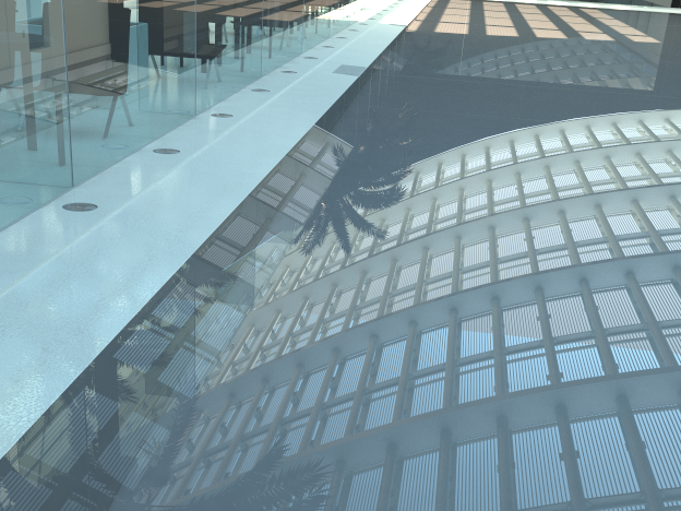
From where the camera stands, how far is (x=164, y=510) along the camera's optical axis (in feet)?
8.56

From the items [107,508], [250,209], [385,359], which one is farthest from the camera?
[250,209]

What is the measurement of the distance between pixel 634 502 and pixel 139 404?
1660mm

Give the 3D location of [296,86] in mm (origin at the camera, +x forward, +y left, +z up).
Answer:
(10947, 494, 1823)

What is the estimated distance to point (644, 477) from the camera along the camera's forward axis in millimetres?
2997

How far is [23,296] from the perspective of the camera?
4109mm

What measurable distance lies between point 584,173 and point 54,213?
13.6ft

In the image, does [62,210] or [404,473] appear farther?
[62,210]

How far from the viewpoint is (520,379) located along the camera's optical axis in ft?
12.1

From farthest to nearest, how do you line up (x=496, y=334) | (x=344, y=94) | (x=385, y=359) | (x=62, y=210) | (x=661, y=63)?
(x=661, y=63), (x=344, y=94), (x=62, y=210), (x=496, y=334), (x=385, y=359)

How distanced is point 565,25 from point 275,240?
20631 millimetres

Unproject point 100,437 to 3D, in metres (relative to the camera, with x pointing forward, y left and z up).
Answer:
(3.00, 0.77, -0.58)

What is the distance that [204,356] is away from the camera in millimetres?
3682

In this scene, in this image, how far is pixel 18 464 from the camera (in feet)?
9.16

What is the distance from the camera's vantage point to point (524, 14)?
27.7m

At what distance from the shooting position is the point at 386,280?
474 centimetres

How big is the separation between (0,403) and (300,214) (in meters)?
2.92

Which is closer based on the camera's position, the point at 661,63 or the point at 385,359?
the point at 385,359

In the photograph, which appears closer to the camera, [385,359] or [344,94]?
[385,359]

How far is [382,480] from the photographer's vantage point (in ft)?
9.37

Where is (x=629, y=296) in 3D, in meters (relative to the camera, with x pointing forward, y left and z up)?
(4.75, -1.42, -0.21)

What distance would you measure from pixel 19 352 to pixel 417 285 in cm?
196

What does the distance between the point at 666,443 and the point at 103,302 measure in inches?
93.5
